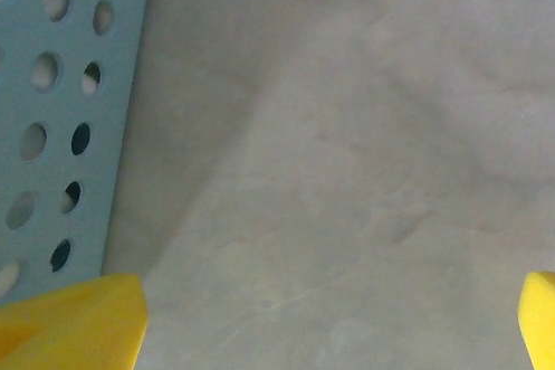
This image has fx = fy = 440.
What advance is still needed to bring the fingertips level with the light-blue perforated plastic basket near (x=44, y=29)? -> 3.1 cm
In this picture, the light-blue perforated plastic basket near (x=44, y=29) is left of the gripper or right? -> left
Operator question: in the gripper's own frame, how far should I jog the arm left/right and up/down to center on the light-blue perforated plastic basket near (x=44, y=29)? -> left: 6.5 cm / up: 5.0 cm
